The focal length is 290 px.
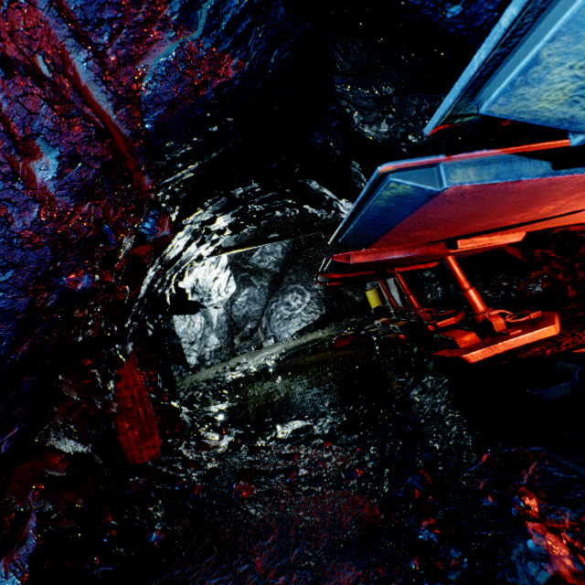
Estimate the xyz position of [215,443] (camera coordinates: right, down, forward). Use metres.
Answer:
(-1.31, 2.56, 4.96)

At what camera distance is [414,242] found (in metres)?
3.23

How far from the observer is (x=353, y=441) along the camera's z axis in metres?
3.63

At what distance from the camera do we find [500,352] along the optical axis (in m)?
4.37

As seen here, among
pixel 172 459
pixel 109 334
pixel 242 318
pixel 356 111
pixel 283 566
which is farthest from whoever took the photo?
pixel 242 318

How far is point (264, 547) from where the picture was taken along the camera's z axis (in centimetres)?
240

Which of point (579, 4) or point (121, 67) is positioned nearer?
point (579, 4)

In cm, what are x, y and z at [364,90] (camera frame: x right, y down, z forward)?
(55, -154, 223)

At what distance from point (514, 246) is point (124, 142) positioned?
7.40 metres

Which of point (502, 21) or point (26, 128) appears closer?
point (502, 21)

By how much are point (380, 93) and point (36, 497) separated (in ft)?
13.9

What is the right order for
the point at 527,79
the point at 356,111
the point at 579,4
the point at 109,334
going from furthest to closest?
1. the point at 109,334
2. the point at 356,111
3. the point at 527,79
4. the point at 579,4

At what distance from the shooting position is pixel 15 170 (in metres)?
1.15

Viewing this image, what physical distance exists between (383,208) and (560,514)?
2.20 metres

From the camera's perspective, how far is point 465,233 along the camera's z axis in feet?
9.98

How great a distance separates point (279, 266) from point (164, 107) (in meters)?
15.2

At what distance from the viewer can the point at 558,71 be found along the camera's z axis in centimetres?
64

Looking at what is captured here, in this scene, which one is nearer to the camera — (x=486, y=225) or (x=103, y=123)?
(x=103, y=123)

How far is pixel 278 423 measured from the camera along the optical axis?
5.30m

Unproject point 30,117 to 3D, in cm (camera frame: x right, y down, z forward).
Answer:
(-100, -67, 112)

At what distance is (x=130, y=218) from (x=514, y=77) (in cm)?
187

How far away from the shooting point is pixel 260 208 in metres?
4.59

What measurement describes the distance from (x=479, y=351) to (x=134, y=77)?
502 cm
